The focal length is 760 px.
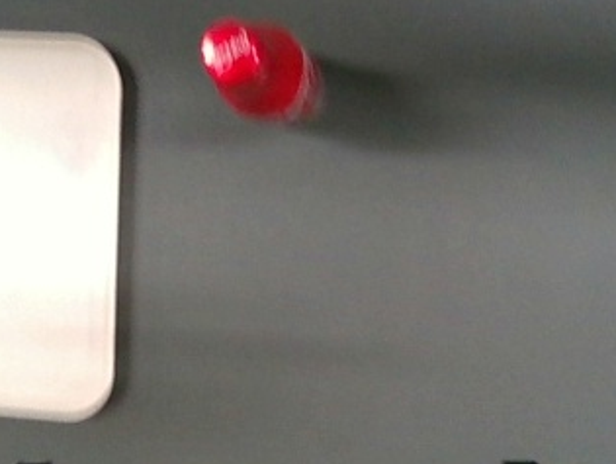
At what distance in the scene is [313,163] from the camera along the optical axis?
518 mm

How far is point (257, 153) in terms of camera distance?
521 millimetres

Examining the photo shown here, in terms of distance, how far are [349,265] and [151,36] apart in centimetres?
20.9

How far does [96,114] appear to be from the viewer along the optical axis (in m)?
0.53

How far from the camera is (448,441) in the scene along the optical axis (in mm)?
530

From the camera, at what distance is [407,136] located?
0.51 m

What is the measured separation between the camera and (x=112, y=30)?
20.49 inches

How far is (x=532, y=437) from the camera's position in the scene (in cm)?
52.5

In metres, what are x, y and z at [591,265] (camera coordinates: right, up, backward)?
(0.192, -0.022, -0.509)

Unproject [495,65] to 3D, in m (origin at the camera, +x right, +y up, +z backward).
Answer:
(0.125, 0.111, -0.500)

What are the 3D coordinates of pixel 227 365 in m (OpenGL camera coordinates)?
(-0.057, -0.094, -0.538)

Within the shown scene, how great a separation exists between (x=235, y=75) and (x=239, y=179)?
0.615 feet

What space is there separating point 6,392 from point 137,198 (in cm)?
17.4

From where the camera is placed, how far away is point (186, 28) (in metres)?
0.52

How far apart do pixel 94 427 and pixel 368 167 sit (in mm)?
273

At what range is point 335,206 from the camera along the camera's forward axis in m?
0.52

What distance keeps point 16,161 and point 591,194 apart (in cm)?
40.0

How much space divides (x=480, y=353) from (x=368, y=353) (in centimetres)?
7.7
